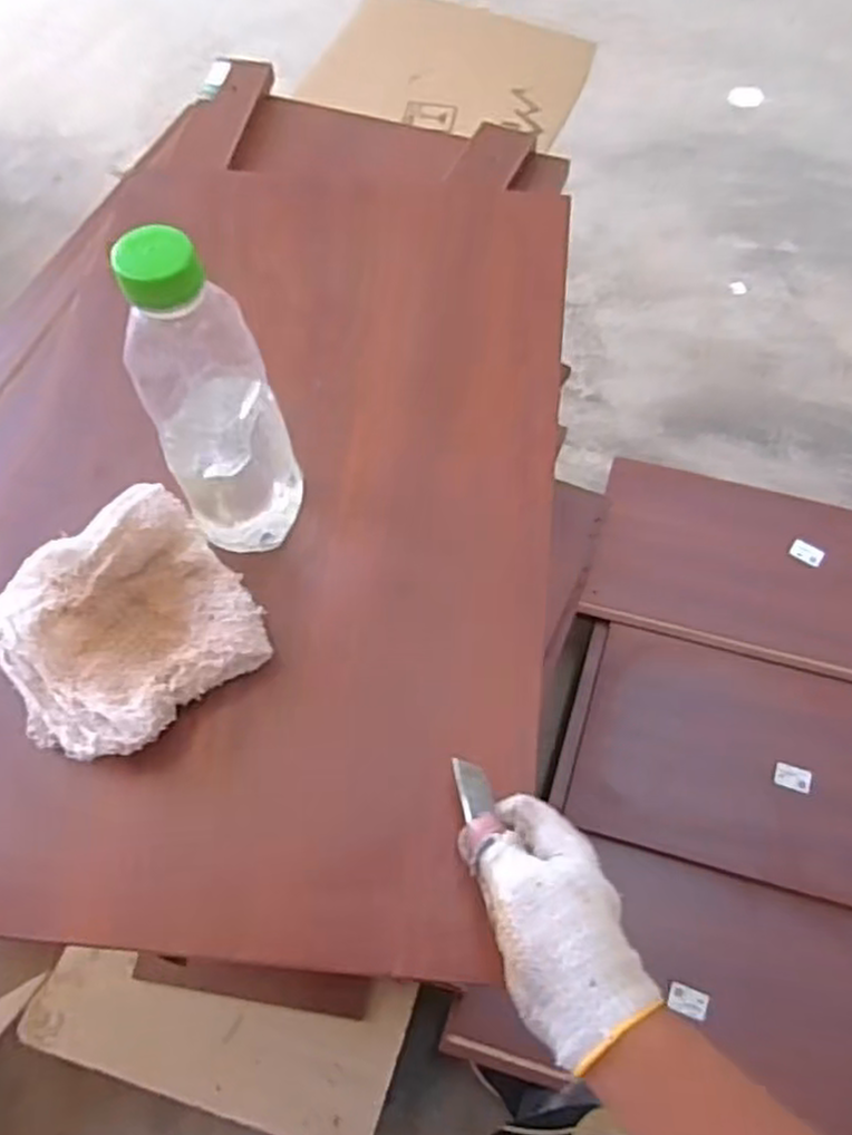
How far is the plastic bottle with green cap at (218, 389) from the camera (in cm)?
48.8
